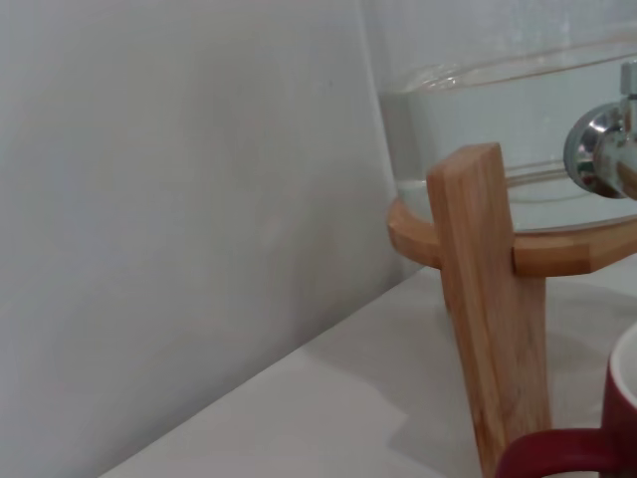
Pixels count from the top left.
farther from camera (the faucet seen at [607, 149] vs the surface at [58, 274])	the surface at [58, 274]
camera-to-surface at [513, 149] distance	24.0 centimeters
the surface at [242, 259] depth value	39.4 centimeters
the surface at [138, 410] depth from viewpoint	35.8 centimeters
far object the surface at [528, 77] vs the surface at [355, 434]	the surface at [355, 434]
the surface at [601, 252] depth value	22.6 centimeters
